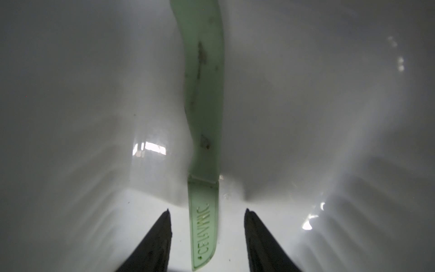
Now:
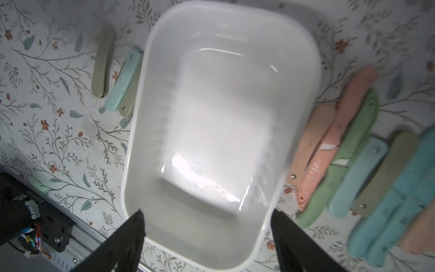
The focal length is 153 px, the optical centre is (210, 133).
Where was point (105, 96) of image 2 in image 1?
out of view
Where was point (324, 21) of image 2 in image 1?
out of view
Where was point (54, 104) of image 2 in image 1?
out of view
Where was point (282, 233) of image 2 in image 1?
on the gripper
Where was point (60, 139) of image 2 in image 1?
out of view
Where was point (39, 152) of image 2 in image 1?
out of view
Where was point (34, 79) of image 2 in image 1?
out of view
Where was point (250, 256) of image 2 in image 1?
out of view
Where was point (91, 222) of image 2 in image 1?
out of view
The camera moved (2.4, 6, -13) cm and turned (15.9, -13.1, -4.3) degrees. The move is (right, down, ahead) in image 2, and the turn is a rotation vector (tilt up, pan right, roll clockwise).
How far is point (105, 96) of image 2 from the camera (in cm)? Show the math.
In image 1: out of view, so can't triangulate
Depth by eye ≈ 24.6 cm
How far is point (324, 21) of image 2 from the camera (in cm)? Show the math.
In image 1: out of view, so can't triangulate
Depth by eye ≈ 17.2 cm
